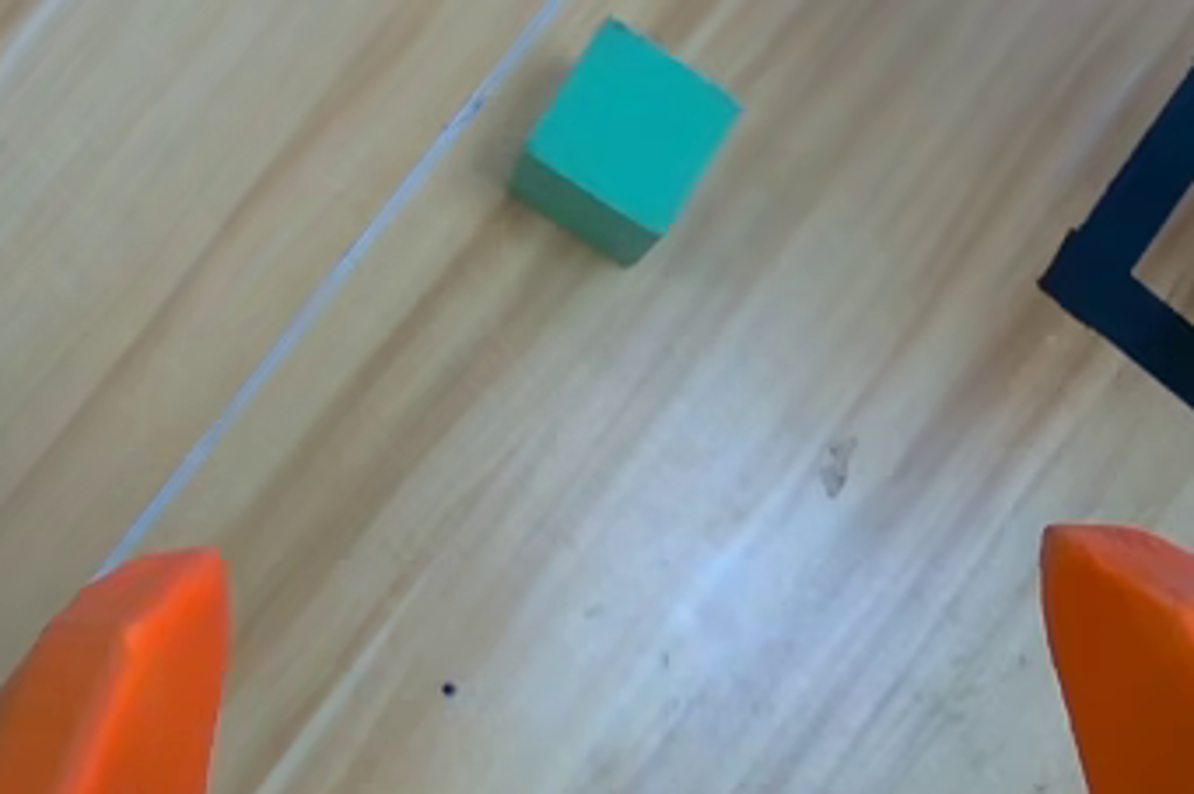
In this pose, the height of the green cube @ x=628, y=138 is 0.041m.
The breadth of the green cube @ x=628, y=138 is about 0.039m.
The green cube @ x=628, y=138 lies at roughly 0.333m from the camera.
